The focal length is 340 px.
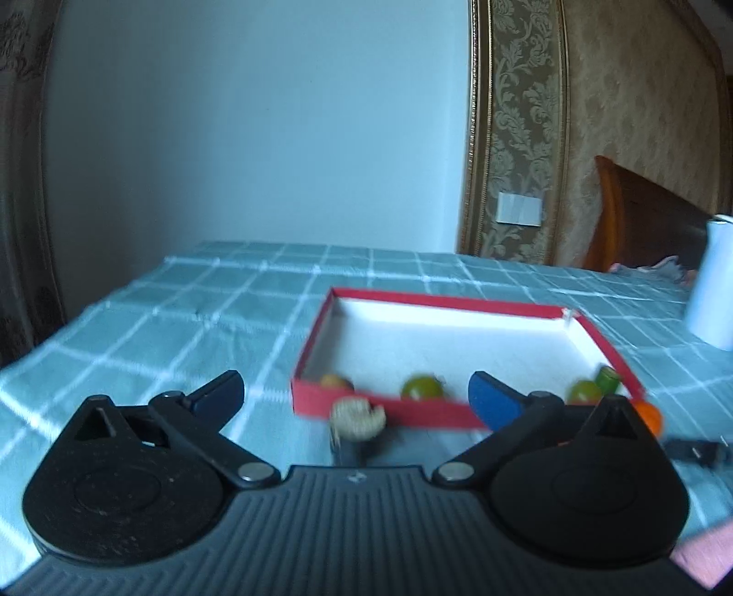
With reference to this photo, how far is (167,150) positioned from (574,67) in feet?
4.525

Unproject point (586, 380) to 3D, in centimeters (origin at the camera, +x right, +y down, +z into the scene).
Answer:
(20.7, 7.9, 24.9)

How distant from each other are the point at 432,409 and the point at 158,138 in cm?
91.7

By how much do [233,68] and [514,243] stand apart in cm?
96.5

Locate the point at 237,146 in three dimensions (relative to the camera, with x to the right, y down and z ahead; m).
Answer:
(-0.310, -0.381, 0.797)

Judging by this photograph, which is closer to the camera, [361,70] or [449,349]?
[449,349]

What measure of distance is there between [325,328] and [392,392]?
0.112 meters

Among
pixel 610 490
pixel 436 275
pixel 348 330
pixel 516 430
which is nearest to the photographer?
pixel 610 490

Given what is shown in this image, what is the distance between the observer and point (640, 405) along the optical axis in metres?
0.208

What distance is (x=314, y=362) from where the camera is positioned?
0.996 feet

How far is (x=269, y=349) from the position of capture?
1.113ft

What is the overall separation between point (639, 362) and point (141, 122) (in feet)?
3.821

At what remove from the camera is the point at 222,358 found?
1.034ft

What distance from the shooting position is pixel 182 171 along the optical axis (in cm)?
78.4

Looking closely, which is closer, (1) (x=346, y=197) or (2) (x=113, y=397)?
(2) (x=113, y=397)

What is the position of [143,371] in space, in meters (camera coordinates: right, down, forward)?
(-0.204, 0.075, 0.276)

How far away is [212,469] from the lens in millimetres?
62

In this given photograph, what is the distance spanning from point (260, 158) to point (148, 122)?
0.347 meters

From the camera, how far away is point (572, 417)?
8.4 centimetres

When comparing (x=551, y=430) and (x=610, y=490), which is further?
(x=551, y=430)

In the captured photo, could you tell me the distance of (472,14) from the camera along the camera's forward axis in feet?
2.265

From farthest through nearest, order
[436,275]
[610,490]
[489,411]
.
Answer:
1. [436,275]
2. [489,411]
3. [610,490]

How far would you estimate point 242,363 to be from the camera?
1.022 ft
